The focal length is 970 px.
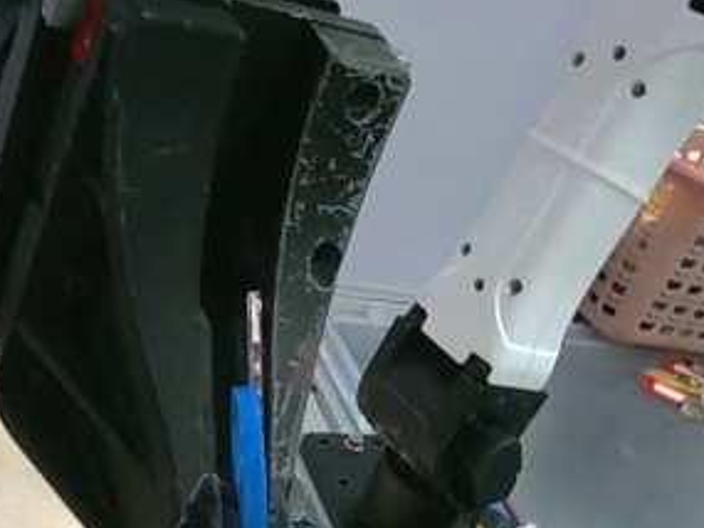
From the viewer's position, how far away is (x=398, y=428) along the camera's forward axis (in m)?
0.50

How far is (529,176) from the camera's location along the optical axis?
473 millimetres

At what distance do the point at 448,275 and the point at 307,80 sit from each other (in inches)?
12.39

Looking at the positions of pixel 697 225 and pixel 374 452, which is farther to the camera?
pixel 697 225

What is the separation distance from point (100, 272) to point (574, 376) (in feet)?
2.32

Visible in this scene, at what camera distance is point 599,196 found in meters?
0.46

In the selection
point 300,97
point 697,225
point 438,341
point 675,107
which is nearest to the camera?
point 300,97

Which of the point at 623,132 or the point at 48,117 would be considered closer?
the point at 48,117

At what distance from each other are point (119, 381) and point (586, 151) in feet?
1.04

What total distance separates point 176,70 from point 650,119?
0.33 meters

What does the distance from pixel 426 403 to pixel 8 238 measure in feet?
1.05

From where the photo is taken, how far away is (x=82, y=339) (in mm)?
197

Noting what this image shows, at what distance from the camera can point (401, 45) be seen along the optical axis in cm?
76.0

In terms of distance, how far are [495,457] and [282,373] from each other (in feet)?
1.05

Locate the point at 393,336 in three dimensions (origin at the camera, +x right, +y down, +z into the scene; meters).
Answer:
(0.021, 0.039, 0.507)

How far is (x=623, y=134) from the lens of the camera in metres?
0.45

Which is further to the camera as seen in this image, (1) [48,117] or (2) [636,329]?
(2) [636,329]

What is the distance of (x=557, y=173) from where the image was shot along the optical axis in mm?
465

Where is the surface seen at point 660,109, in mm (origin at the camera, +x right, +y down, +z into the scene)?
(135, -67, 451)

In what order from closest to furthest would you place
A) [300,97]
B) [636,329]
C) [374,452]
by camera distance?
[300,97], [374,452], [636,329]

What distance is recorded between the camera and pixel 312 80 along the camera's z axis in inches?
7.38

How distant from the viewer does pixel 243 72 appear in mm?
187

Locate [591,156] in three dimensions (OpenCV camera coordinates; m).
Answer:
(0.107, -0.047, 0.458)
